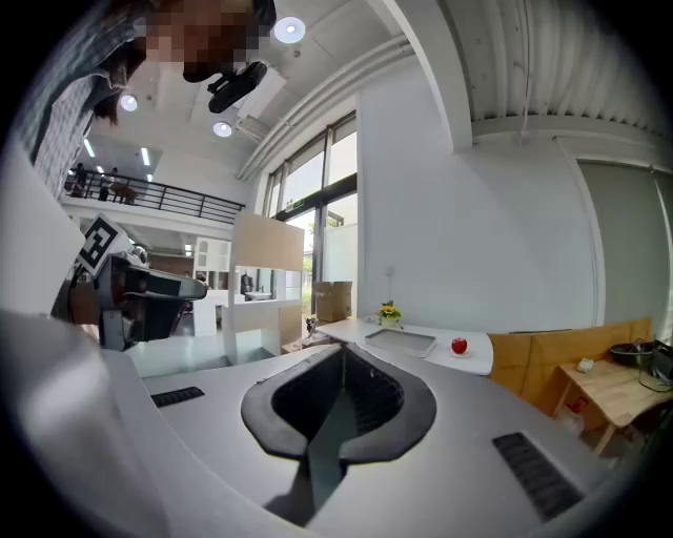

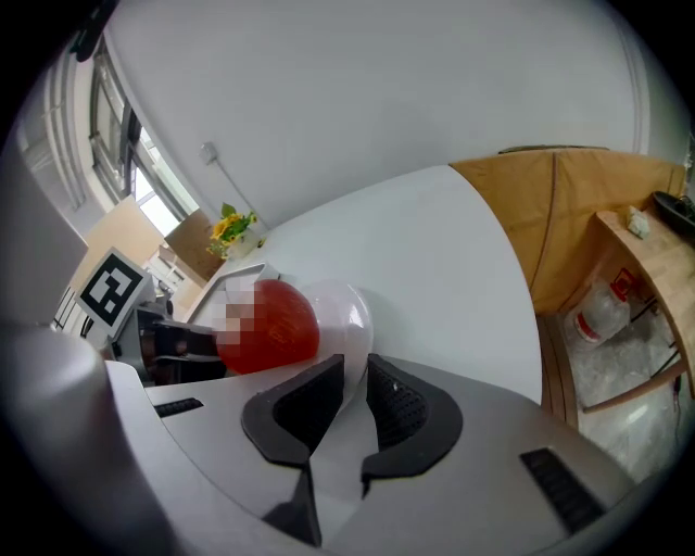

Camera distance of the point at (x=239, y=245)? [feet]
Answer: about 1.8 feet
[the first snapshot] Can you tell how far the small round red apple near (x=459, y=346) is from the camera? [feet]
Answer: about 2.0 feet
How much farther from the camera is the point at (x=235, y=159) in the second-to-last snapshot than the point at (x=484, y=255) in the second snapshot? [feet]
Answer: 14.1 feet
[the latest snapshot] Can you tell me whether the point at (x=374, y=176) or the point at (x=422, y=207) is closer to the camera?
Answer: the point at (x=422, y=207)
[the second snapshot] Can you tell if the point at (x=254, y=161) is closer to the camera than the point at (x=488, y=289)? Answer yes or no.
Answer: no
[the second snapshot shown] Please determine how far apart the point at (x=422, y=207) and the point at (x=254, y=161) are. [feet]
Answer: about 2.4 feet
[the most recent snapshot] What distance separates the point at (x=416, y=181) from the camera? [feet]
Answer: about 1.0 feet
